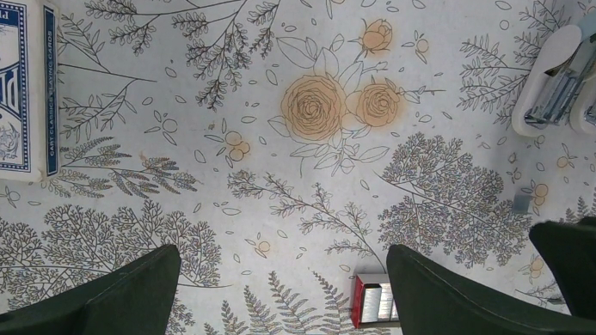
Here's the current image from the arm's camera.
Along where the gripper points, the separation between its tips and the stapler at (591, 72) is 124 mm.
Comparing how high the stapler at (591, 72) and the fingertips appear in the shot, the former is higher.
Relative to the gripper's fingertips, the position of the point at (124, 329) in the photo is lower.
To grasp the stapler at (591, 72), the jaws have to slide right.
